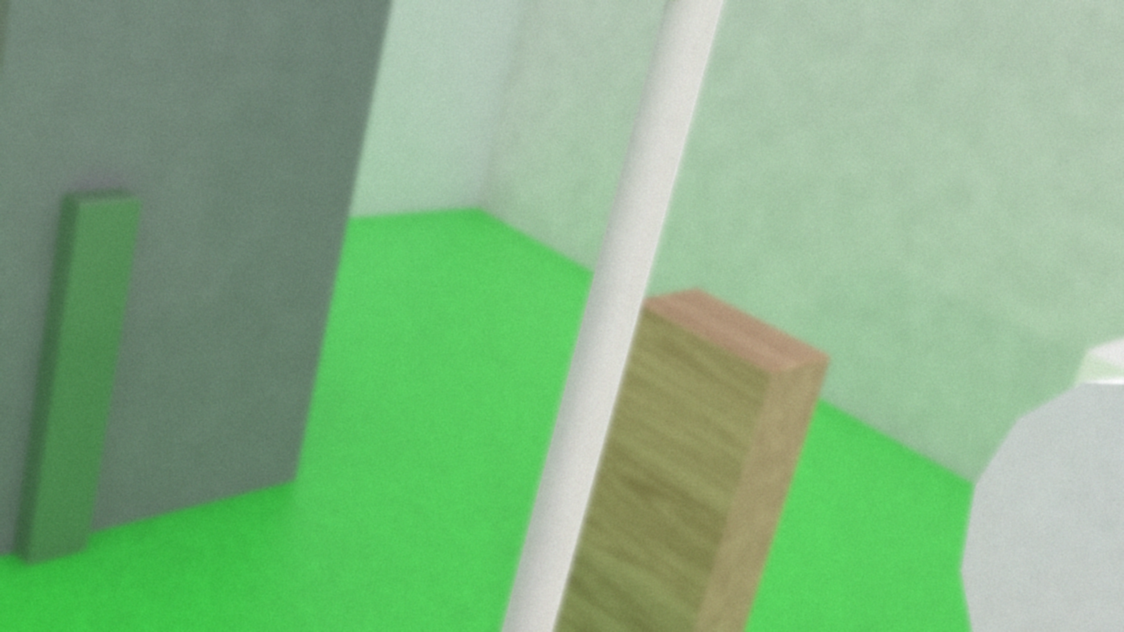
which farther the spot at (33,411) or the spot at (374,293):
spot at (374,293)
est. distance the spot at (963,604) to the spot at (1003,617) (metres):
2.4
the spot at (1113,626)–the spot at (109,37) distance (metres):
1.8
measured distance the spot at (1100,628) to the spot at (374,293) (metres):
3.0
sensor-to-spot at (1100,628) distance (metres):
0.4
